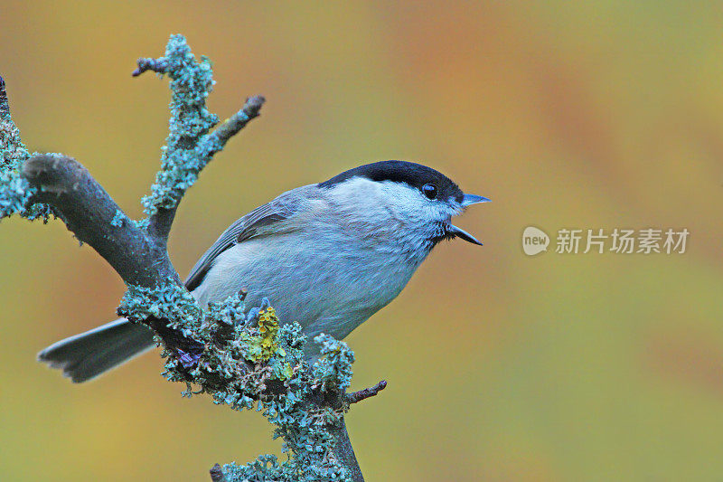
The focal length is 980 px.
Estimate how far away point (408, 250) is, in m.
0.236
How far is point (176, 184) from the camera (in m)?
0.177
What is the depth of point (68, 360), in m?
0.239
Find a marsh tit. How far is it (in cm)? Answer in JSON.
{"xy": [305, 259], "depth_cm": 22.9}
